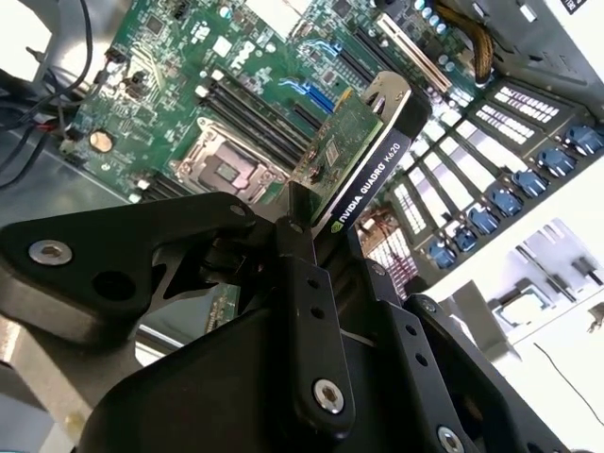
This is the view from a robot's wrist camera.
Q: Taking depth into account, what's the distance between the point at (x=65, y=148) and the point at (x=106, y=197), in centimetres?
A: They're about 6.1 cm apart.
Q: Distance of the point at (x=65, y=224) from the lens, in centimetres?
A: 7.6 cm.
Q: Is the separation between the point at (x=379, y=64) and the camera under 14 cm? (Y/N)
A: N
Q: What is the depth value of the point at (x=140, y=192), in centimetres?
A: Estimated at 37.5 cm.
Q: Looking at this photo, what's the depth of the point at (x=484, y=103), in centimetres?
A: Approximately 33.6 cm.
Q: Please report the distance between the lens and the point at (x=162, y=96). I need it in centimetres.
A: Approximately 34.2 cm.
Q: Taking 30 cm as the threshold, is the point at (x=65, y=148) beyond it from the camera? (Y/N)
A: Y
